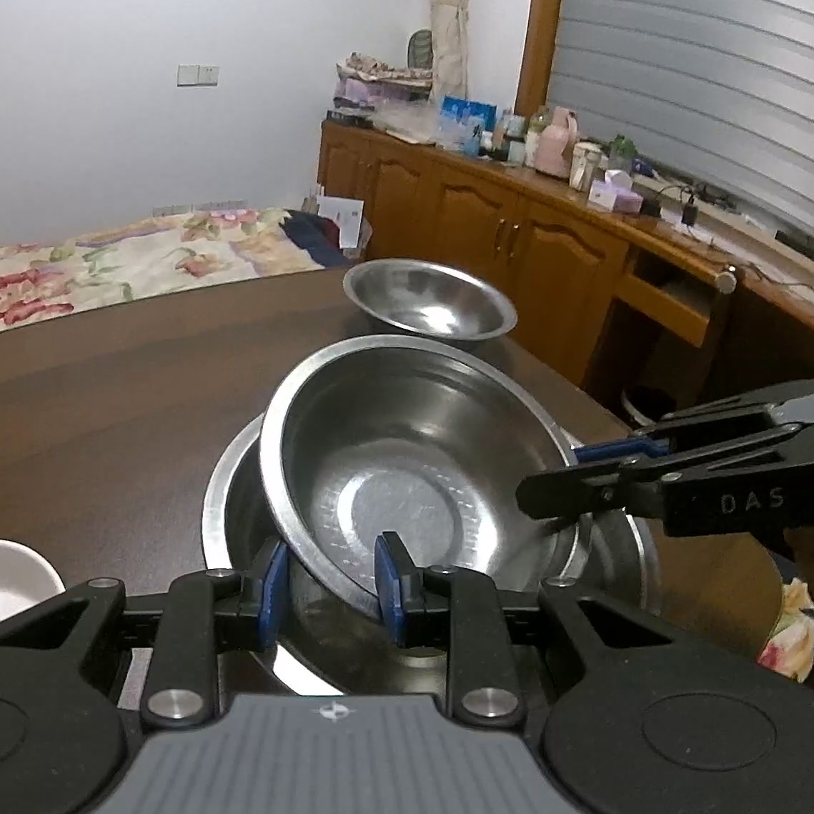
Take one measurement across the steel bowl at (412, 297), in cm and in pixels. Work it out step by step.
Physical span ~ 13.6 cm
Edge pixels: (343, 282), (517, 320)
Span in pixels = sqrt((517 - 343)**2 + (320 - 282)**2) = 178 px
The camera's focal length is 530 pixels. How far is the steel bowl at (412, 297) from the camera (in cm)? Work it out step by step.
Distance from the camera = focal length * physical span / span in pixels = 530 * 13.6 / 178 = 40.5 cm
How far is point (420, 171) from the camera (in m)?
1.713
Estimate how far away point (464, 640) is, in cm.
7.7
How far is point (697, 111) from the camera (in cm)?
117.9
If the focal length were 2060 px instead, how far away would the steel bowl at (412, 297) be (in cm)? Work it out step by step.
Distance from the camera = focal length * physical span / span in pixels = 2060 * 13.6 / 178 = 157.4 cm
